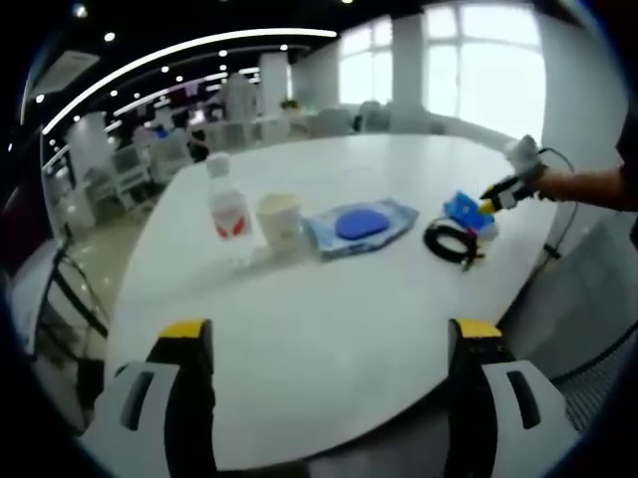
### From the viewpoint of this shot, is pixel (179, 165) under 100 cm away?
No.

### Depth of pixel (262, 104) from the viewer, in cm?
Approximately 444.7 cm.

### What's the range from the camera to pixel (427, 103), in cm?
Approximately 229.5 cm.

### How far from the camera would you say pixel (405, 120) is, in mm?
Approximately 1496 mm.

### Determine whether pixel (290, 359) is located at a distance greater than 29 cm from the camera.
No.

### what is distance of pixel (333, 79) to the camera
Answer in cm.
Approximately 384.9 cm.

